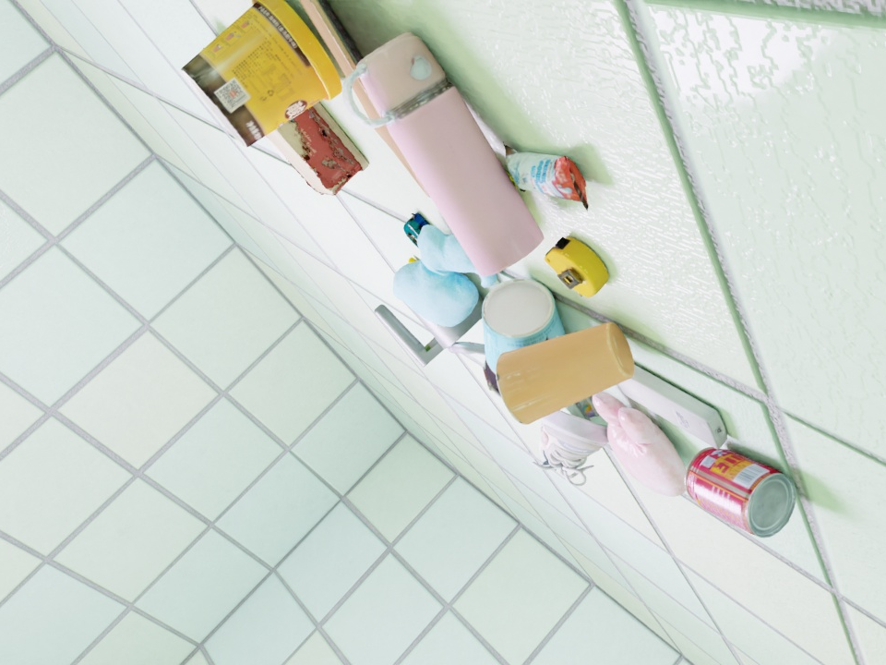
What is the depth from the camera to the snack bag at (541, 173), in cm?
66.4
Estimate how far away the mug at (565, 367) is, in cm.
84.4
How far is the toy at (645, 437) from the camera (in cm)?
100.3
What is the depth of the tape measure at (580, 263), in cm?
76.3
